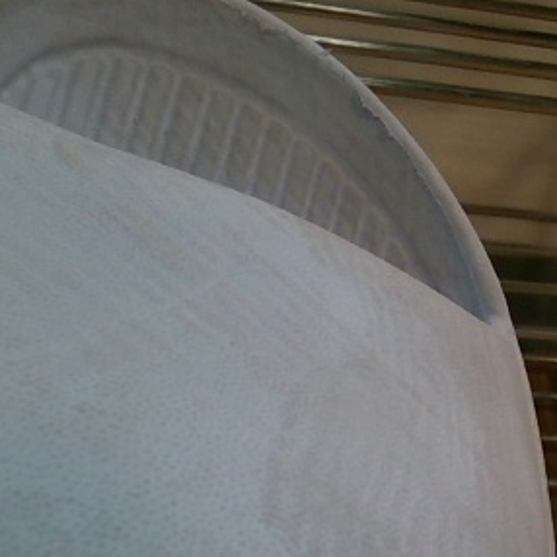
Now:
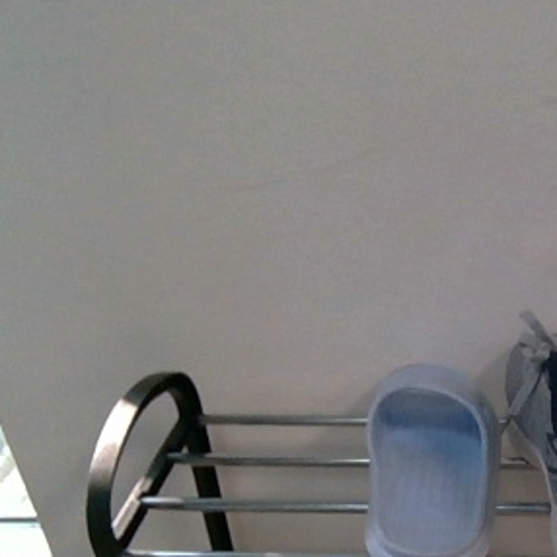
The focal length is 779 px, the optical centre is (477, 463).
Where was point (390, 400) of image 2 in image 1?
hidden
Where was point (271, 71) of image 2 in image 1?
out of view
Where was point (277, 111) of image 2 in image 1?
out of view
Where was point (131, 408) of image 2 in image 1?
out of view
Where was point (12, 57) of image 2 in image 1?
out of view
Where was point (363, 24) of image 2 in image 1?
out of view
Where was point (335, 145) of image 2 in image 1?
out of view
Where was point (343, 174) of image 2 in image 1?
out of view
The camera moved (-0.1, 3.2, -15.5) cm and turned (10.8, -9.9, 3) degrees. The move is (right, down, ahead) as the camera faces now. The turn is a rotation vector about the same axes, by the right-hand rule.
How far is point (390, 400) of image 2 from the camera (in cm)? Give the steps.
In image 1: hidden, so can't triangulate
Depth by eye ≈ 56.5 cm
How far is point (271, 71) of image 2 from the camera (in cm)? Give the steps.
In image 1: out of view, so can't triangulate
Depth by eye ≈ 50.5 cm
